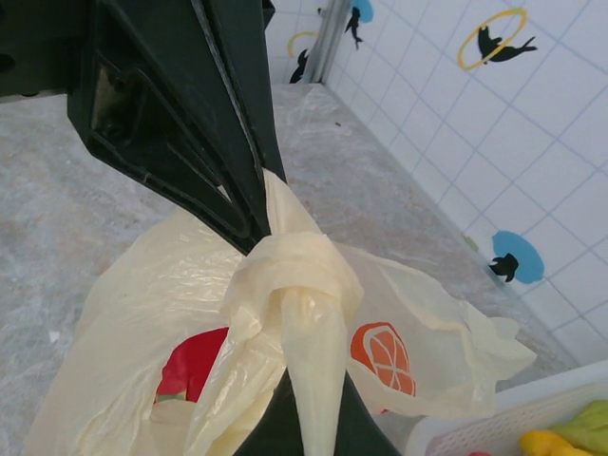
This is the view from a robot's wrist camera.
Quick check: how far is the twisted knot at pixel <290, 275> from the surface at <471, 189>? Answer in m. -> 0.580 metres
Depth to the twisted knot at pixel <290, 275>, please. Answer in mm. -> 91 millimetres
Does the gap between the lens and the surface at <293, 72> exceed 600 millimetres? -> yes
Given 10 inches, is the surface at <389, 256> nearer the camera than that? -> no
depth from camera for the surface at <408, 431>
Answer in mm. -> 278 millimetres
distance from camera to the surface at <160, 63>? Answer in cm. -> 8.5 centimetres
